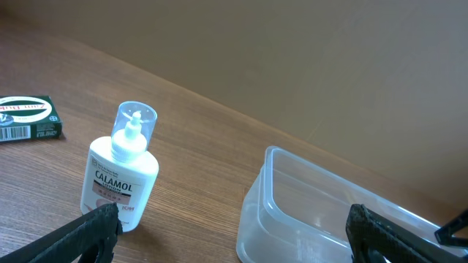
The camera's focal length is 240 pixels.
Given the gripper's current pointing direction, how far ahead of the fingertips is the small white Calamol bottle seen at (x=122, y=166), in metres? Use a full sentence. Only counting the approach direction, the small white Calamol bottle seen at (x=122, y=166) is forward of the fingertip plane by 0.090m.
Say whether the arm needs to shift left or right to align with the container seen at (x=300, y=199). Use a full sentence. Horizontally, the container seen at (x=300, y=199) is offset from the gripper to the right.
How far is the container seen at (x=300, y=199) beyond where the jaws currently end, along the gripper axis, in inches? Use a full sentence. Counting only the direction the gripper points, the container seen at (x=300, y=199) is ahead of the jaw tips by 8.4in.
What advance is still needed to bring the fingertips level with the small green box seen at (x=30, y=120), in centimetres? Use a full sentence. The approach-axis offset between the TCP and the small green box seen at (x=30, y=120) is 18.3cm.
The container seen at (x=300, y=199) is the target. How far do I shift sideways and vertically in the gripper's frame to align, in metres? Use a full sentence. The alignment correction needed for the container seen at (x=300, y=199) in the end effector's frame is 0.101m right and 0.184m down.
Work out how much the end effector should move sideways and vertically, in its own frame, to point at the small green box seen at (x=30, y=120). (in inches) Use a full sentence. To line the gripper up with the small green box seen at (x=30, y=120) in its own frame, it should move 9.5in left and 1.5in down.
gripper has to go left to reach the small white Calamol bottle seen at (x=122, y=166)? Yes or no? Yes
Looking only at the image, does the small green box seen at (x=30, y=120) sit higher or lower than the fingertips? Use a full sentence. The small green box seen at (x=30, y=120) is higher in the image.
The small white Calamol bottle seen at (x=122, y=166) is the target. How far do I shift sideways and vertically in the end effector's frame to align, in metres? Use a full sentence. To center the small white Calamol bottle seen at (x=122, y=166) on the tool axis, the gripper moves 0.091m left and 0.039m down.
